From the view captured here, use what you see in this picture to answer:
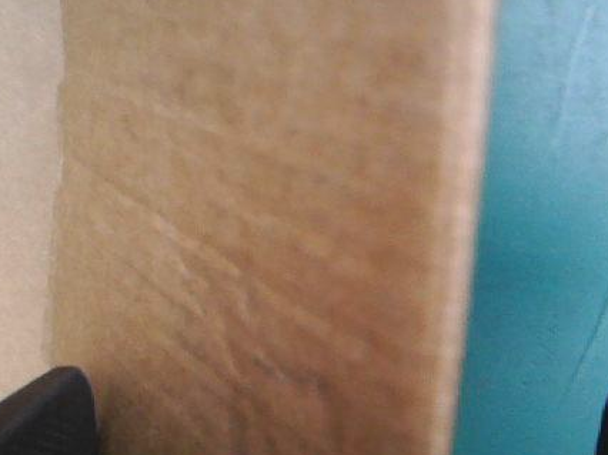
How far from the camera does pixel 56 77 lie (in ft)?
0.58

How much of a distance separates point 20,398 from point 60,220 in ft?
0.26

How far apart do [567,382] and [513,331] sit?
0.74 inches

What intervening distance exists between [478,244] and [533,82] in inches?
1.57

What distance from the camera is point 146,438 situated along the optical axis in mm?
124

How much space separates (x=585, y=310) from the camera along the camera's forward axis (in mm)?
168

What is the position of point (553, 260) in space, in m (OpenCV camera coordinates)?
(0.060, 0.008, 0.167)

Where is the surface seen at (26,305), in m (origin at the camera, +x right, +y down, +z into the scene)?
(-0.075, 0.021, 0.195)

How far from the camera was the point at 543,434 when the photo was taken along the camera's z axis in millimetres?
177

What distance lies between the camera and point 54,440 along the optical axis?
108mm

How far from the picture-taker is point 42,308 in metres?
0.19

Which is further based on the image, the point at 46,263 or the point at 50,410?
the point at 46,263

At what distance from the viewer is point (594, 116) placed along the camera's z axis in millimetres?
157

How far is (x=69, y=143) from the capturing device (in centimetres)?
16.8

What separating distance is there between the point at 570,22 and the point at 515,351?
79 millimetres

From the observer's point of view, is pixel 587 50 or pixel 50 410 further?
pixel 587 50

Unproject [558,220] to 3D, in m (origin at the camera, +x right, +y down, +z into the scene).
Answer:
(0.060, -0.002, 0.164)

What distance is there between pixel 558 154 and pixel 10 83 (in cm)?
13.4

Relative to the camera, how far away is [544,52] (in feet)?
0.51
